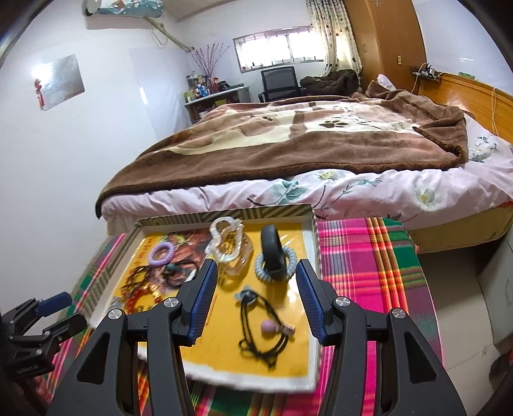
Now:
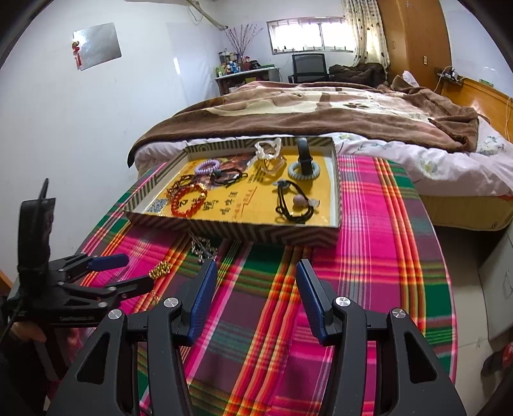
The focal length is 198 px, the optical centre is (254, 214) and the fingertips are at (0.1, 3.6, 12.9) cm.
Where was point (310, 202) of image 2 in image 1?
[283, 330]
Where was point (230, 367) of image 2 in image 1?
out of view
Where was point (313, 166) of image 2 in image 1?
[287, 260]
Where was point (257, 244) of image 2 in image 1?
[221, 387]
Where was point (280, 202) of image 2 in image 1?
[244, 333]
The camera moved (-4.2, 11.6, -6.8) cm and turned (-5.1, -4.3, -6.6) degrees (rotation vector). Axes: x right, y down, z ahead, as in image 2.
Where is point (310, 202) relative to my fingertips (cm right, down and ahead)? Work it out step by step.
Match in image 1: (283, 330)
Lens distortion: too large to triangulate
Estimated depth: about 24.3 cm
Right of the camera = (x - centre x) * depth / focal length = (310 - 254) * 24.3 / 198 = 6.9 cm
Down from the camera = (y - centre y) * depth / focal length = (202 - 214) * 24.3 / 198 = -1.5 cm
From the fingertips = (right, down, depth) - fingertips = (6.9, -1.5, 24.3) - (0.1, 3.6, 12.9) = (6.8, -5.1, 11.4) cm
If I closed now, would that point be between the fingertips? no
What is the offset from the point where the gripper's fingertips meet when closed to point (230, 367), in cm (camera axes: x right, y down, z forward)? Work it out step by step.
Match in image 1: out of view, so can't triangulate
Estimated depth: about 12.7 cm
Right of the camera: about -2.0 cm
Down from the camera: about 12.8 cm
From the fingertips = (right, down, depth) - fingertips = (-2.0, 12.8, 12.7) - (0.1, 3.6, 12.9) = (-2.1, 9.2, -0.2) cm
If I closed now, would that point be between the fingertips? no
